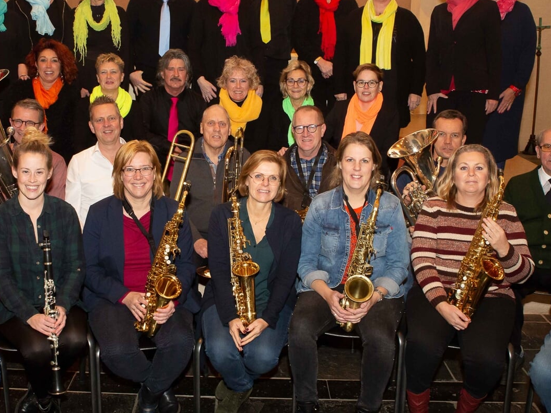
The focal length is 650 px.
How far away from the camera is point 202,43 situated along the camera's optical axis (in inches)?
193

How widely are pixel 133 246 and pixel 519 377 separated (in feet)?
7.17

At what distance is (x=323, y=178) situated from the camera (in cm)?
387

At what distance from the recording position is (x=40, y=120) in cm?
390

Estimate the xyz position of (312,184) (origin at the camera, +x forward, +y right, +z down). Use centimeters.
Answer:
(400, 21, -14)

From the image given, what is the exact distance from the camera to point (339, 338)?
3140mm

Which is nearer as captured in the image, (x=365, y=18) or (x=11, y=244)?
(x=11, y=244)

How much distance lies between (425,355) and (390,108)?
1.99m

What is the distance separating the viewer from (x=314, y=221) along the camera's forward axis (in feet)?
10.6

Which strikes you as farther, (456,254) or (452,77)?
(452,77)

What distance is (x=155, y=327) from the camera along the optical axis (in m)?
2.97

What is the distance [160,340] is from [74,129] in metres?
2.08

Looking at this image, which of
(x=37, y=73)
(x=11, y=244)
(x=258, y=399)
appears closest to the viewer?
(x=11, y=244)

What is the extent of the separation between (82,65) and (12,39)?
0.53 meters

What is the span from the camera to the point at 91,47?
463 centimetres

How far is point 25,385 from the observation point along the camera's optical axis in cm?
337

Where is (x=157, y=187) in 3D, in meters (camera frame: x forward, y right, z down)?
(3.17, -0.58, -0.09)

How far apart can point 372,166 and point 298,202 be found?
726 millimetres

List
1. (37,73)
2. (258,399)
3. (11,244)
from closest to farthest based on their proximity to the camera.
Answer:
(11,244), (258,399), (37,73)

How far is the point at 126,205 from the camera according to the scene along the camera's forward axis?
3.11 m

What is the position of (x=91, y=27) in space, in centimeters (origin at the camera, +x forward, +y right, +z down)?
(460, -134, -130)

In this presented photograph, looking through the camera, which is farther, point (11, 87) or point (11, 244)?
point (11, 87)

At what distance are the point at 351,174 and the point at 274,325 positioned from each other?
0.80m
